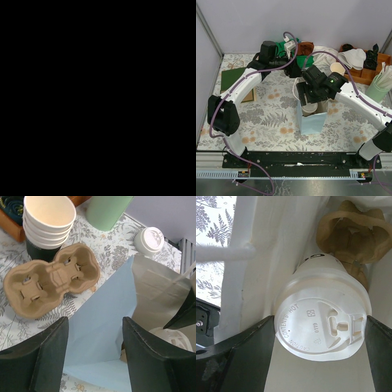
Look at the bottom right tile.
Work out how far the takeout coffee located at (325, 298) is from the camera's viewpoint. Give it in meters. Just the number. 0.128
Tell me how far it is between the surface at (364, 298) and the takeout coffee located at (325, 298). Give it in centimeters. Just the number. 3.2
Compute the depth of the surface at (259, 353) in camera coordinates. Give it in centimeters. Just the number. 11.1
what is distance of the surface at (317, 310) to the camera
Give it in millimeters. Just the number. 133
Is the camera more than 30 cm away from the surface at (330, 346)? Nope
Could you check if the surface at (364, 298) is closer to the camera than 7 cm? Nope
